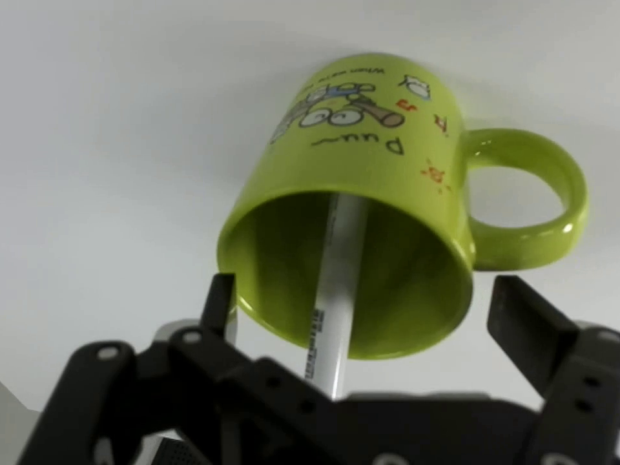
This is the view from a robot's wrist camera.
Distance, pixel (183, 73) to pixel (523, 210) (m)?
0.177 meters.
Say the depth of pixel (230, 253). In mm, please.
163 millimeters.
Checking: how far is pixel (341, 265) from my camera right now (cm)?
17.7 centimeters.
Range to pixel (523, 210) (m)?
0.238 meters.
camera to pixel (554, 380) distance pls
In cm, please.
9.6 centimeters.
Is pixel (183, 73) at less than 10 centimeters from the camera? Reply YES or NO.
NO.
